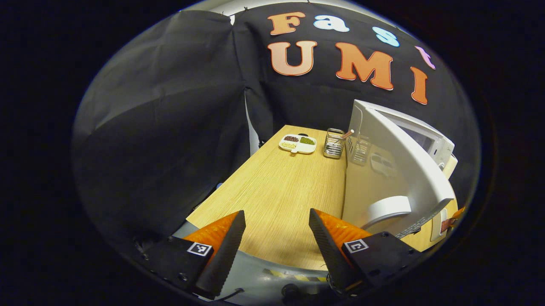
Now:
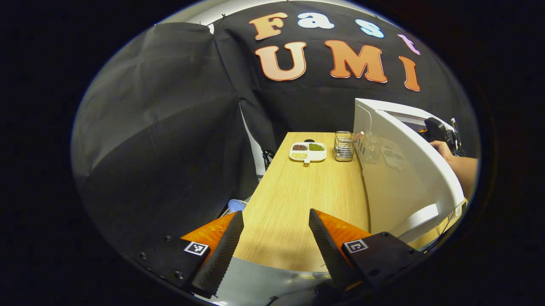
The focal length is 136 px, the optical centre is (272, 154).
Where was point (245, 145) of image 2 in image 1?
[243, 131]
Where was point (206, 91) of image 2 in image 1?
[214, 76]
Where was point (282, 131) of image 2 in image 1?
[280, 123]
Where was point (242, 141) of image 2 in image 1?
[240, 127]
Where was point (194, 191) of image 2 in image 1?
[185, 167]
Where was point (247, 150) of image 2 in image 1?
[244, 136]
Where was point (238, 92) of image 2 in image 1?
[245, 81]
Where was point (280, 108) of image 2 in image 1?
[283, 101]
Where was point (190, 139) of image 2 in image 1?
[190, 117]
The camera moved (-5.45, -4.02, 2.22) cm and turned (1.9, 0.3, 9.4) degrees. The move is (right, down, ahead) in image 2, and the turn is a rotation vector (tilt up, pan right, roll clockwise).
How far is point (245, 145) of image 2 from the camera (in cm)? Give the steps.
In image 1: (243, 131)
Lens distortion: small
With the camera's turn undone = (243, 131) rotated by (-1.9, -0.3, -9.4) degrees = (239, 141)
Shift in x = 239 - 245 = -6 px, too small to triangulate
Depth ~ 102.9 cm
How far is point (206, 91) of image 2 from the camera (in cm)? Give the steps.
In image 1: (214, 76)
Lens distortion: too large to triangulate
Depth ~ 59.8 cm
